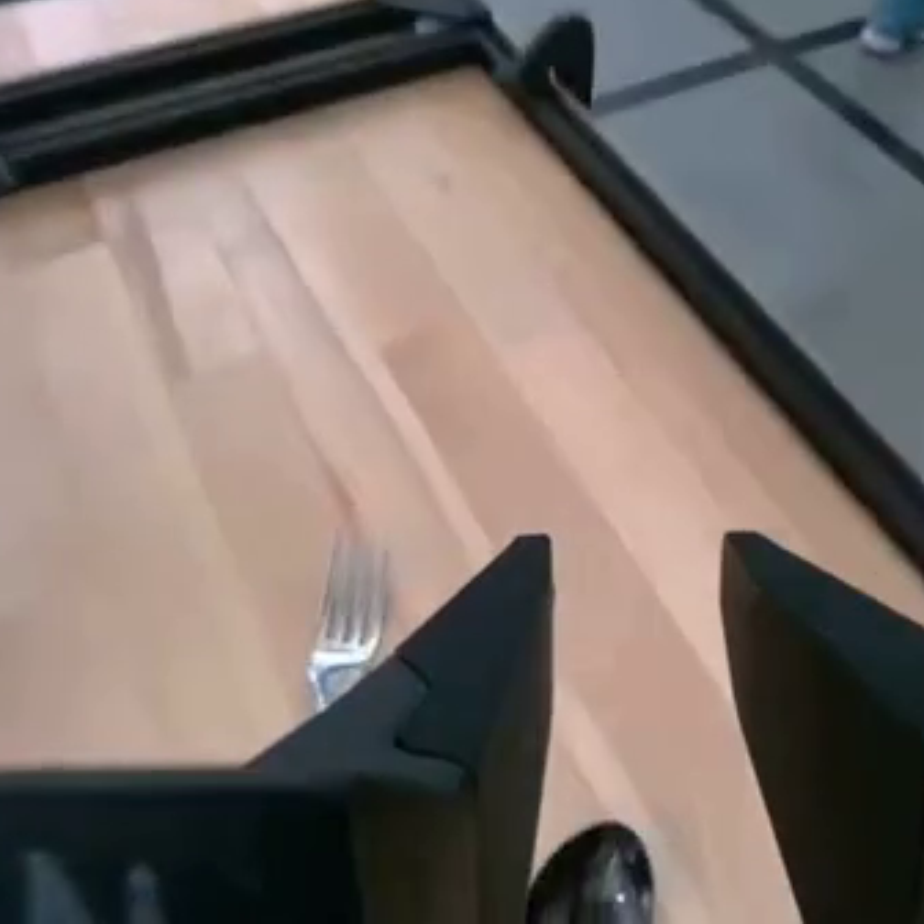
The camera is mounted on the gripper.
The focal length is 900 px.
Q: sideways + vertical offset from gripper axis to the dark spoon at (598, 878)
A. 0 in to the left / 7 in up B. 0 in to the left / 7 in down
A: B. 0 in to the left / 7 in down
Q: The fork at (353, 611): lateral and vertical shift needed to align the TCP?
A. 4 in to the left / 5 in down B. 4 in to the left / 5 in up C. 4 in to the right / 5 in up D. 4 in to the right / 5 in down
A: A. 4 in to the left / 5 in down
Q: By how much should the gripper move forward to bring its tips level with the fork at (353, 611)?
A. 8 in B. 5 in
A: A. 8 in
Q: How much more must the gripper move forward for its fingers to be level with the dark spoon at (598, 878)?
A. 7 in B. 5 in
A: B. 5 in
